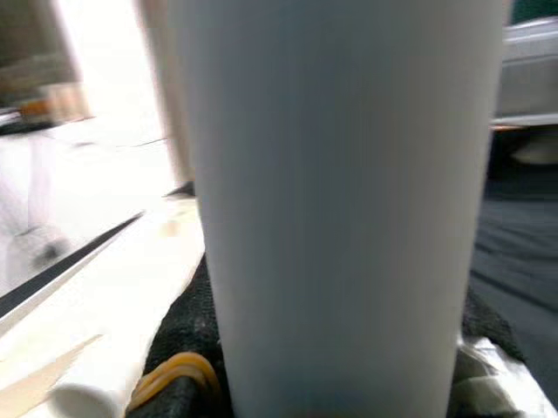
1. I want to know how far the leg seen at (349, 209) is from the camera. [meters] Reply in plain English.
The distance between the lens and the leg seen at (349, 209) is 0.047 m.
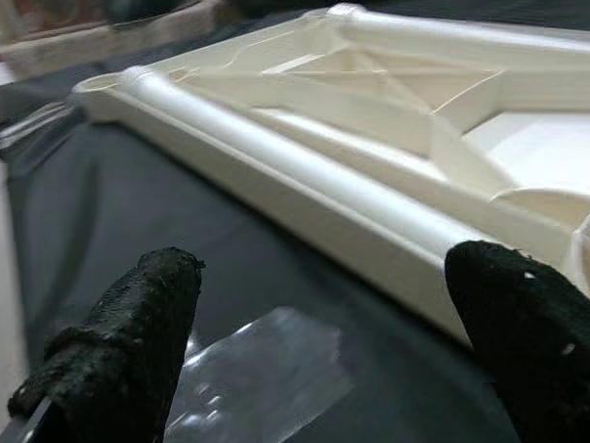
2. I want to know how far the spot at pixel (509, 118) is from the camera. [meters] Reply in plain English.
The distance between the lens and the spot at pixel (509, 118) is 0.313 m.
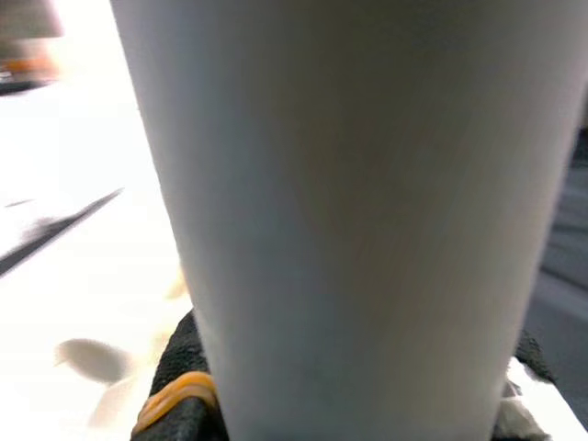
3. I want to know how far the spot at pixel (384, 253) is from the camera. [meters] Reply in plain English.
The distance between the lens and the spot at pixel (384, 253) is 0.046 m.
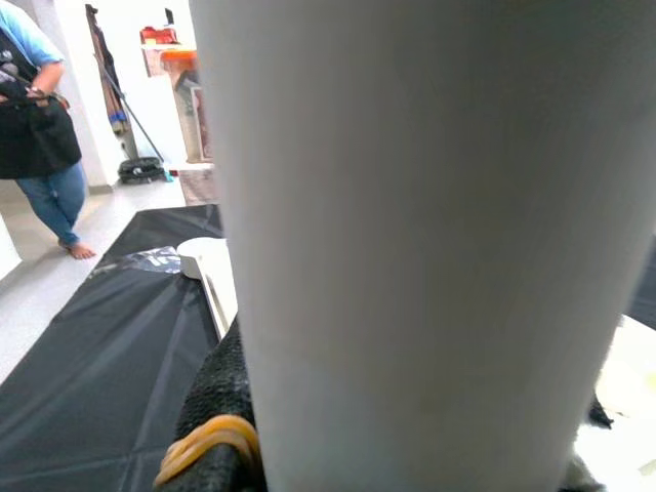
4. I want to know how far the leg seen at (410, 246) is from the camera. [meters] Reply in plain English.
The distance between the lens and the leg seen at (410, 246) is 0.048 m.
